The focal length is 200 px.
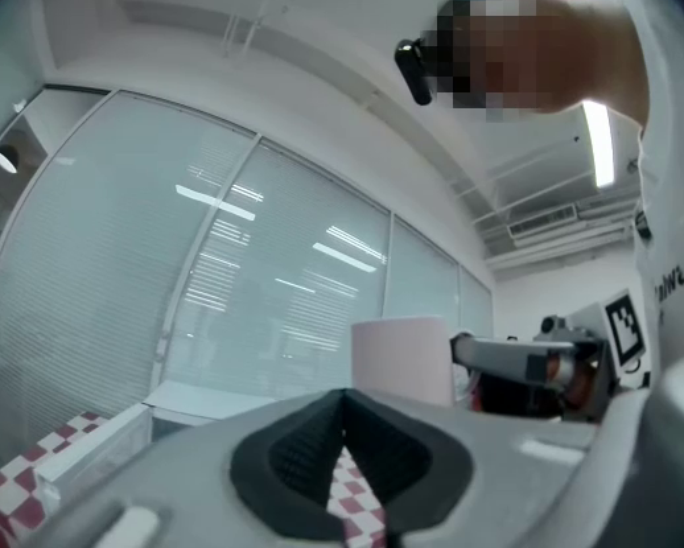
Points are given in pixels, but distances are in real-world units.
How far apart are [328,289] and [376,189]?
107.4 centimetres

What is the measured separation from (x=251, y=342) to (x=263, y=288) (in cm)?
30.0

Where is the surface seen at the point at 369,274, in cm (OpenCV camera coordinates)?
(20.0, -0.1, 146.7)

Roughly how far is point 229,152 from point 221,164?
0.120 m

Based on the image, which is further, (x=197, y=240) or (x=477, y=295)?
(x=477, y=295)

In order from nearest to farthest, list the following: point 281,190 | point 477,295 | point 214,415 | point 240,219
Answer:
point 214,415 → point 240,219 → point 281,190 → point 477,295

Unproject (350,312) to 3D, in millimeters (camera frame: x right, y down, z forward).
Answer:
(58, 253, 1297)

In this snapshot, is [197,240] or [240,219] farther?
[240,219]

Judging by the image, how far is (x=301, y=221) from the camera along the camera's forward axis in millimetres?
1287

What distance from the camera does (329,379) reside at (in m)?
1.090

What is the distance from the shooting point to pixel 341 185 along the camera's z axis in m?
1.556

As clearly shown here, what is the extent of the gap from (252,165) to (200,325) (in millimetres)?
1046

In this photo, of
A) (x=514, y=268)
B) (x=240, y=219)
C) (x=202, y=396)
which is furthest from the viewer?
(x=514, y=268)

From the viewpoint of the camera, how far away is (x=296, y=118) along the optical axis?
146.3cm

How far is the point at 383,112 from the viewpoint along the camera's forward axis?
207.8cm

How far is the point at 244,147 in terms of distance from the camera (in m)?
1.168

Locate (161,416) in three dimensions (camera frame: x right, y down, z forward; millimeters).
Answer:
(-544, 423, 376)

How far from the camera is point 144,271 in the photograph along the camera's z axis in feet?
2.334

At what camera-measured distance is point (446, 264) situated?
2.146 m

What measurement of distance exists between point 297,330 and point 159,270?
0.801m

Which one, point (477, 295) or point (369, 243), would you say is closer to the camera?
point (369, 243)

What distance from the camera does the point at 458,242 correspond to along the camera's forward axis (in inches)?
95.12

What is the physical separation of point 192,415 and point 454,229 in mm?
2988
